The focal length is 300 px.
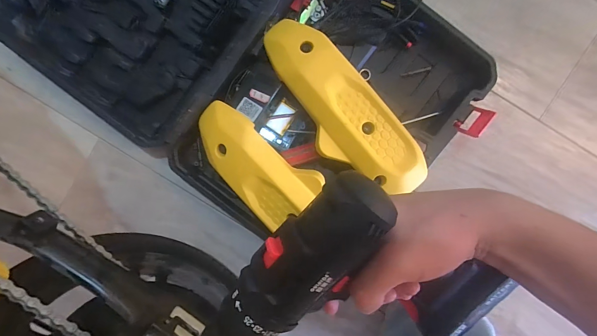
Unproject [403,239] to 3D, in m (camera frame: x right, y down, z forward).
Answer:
(0.067, 0.046, 0.195)

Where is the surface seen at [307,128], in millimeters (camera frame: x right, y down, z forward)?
(14, -60, 467)

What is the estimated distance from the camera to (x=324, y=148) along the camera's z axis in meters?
0.414

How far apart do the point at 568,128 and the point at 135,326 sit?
2.075 ft

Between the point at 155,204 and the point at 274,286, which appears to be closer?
the point at 274,286

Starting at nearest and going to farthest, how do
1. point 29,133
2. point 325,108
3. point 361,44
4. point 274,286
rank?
point 274,286 < point 325,108 < point 361,44 < point 29,133

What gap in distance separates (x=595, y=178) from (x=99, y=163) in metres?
0.796

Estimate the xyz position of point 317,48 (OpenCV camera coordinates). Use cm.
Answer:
(2.5, -16.0, 40.8)

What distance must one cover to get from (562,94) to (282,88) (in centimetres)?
43.2

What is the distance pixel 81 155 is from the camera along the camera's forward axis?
506 millimetres

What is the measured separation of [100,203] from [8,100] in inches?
8.85

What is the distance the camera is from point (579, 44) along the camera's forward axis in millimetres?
469

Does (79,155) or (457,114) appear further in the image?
(79,155)

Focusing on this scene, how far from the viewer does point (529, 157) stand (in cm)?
49.0

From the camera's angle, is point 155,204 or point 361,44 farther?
point 155,204

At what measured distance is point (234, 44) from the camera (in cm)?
44.4

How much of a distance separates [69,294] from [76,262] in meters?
0.091

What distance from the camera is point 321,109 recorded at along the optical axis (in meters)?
0.412

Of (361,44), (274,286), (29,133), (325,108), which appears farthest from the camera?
(29,133)

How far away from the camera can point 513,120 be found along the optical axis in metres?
0.480

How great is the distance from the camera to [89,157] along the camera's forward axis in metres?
0.507

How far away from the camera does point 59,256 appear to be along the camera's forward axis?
10.60 inches

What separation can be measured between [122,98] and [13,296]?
326 mm
